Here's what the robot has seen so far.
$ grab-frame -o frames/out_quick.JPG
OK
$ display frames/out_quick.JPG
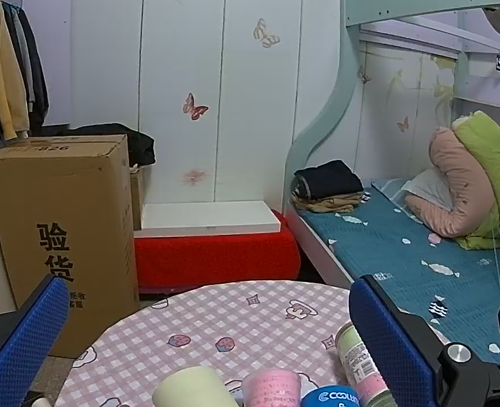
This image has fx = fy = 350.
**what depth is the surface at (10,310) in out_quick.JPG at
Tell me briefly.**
Approximately 1.04 m.

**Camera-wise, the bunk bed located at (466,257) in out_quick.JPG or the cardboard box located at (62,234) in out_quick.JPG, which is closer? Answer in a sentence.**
The cardboard box is the nearer one.

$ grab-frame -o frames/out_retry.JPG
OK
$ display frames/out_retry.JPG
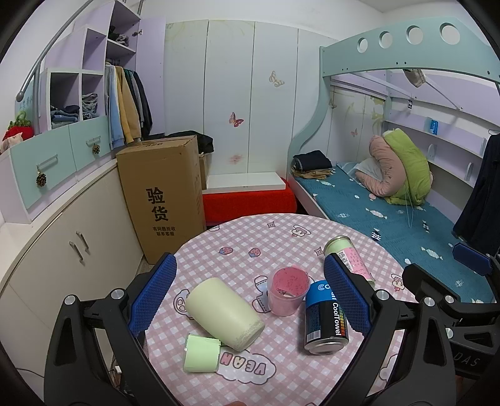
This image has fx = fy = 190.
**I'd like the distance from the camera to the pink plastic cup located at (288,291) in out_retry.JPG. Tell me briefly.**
About 0.26 m from the camera.

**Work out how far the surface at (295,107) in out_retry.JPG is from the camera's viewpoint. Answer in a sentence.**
It's roughly 1.54 m from the lens.

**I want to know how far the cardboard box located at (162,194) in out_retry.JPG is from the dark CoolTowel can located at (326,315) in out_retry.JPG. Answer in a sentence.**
That's roughly 1.00 m.

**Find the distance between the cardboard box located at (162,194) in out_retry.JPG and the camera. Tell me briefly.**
Approximately 1.00 m.

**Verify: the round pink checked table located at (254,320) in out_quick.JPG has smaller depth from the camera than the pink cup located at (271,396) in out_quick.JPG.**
Nope

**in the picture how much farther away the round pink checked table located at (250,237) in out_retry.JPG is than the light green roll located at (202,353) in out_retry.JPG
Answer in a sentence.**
The gap is 0.30 m.

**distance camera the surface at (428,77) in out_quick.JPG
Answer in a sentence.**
The depth is 1.86 m.

